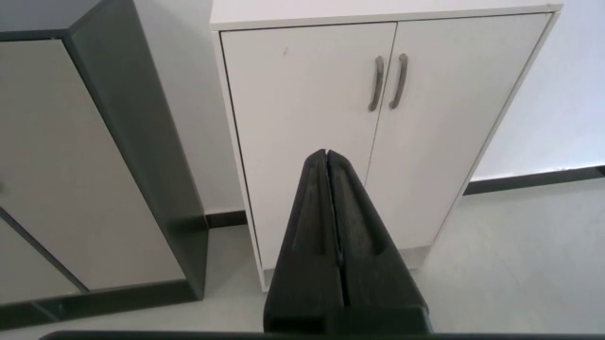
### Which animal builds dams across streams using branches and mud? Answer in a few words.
The beaver

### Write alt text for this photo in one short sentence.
A black gripper points toward a white two-door cabinet standing against a pale wall.

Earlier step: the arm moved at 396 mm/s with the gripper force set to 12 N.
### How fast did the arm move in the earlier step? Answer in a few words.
396 mm/s

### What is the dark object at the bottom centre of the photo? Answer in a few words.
The robot's gripper

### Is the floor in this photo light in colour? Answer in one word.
Yes

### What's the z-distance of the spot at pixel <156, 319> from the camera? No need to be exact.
92 centimetres

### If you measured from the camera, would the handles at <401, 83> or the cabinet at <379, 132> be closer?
the handles

